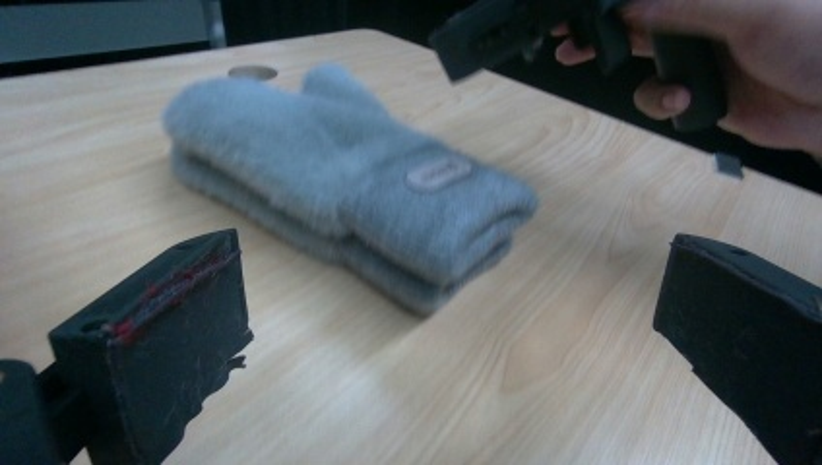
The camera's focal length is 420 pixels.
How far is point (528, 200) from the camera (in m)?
0.25
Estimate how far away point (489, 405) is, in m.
0.18
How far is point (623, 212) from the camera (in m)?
0.31
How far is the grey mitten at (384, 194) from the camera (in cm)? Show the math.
Real size: about 20.5 cm
Endpoints: (194, 86), (497, 259)
Size in pixels = sqrt((497 - 194)^2 + (259 - 86)^2) = 349 px
Distance from the camera = focal length * real size / size in pixels = 420 * 20.5 / 349 = 24.7 cm
